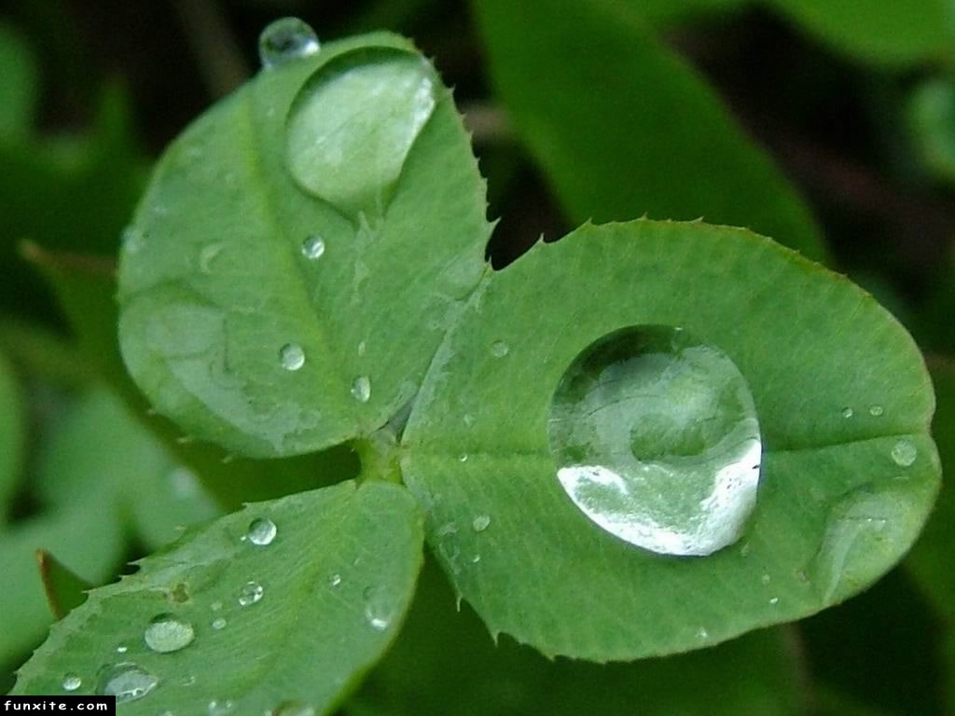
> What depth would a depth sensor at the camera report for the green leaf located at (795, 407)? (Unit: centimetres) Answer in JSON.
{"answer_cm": 4.5}
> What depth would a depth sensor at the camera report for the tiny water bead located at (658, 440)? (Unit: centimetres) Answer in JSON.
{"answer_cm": 4.5}
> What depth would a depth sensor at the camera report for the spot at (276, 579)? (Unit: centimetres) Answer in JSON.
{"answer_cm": 4.6}
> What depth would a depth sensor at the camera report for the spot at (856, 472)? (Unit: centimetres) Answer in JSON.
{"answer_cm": 4.5}
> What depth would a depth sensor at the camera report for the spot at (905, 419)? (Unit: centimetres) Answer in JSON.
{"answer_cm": 4.4}
